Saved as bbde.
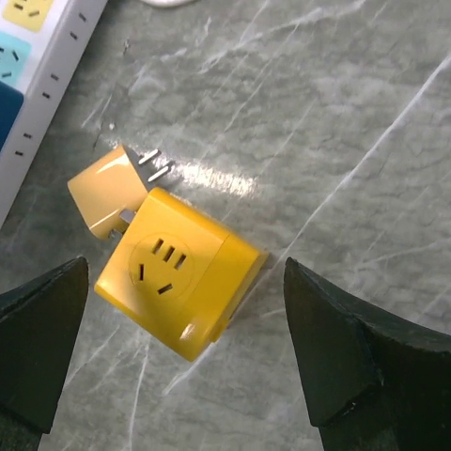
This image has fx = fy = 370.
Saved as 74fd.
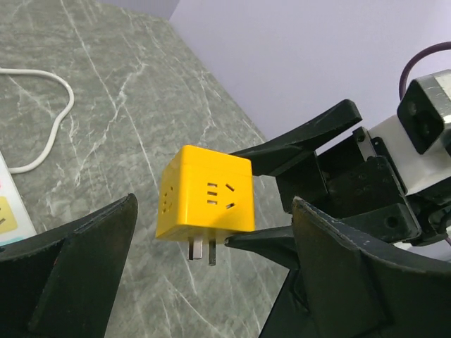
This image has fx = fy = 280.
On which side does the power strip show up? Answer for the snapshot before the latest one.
left
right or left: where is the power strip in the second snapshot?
left
